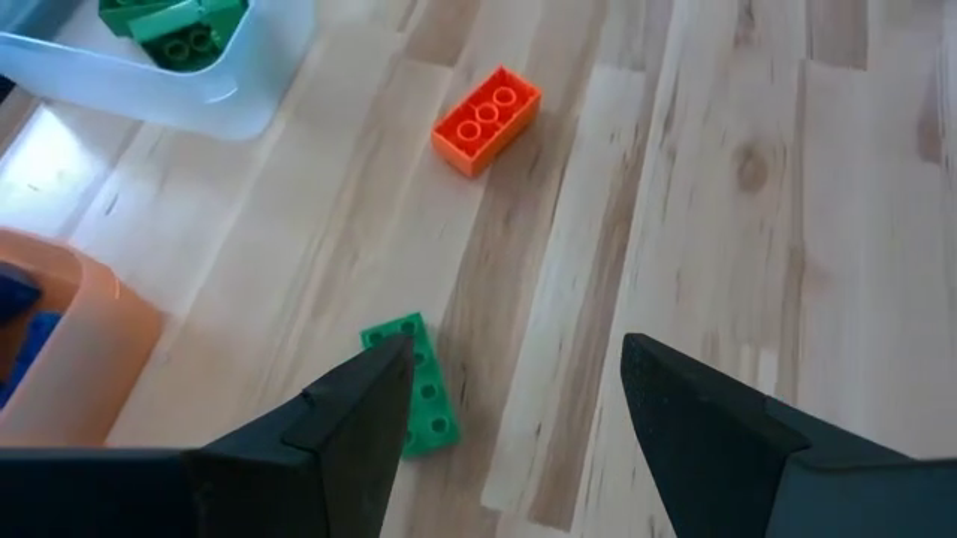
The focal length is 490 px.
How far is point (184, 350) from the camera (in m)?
0.254
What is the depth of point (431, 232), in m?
0.277
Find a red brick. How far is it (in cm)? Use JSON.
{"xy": [486, 123], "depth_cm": 27.7}
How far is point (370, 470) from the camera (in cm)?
7.4
